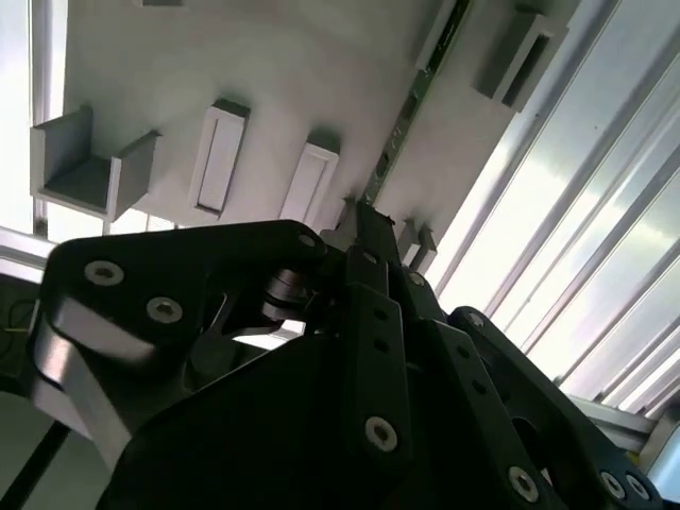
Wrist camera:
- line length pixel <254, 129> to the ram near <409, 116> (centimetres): 7.6
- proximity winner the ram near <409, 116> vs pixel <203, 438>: pixel <203, 438>
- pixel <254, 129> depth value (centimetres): 20.8
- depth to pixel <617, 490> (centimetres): 7.9
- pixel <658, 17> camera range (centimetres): 18.7
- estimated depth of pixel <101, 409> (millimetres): 68
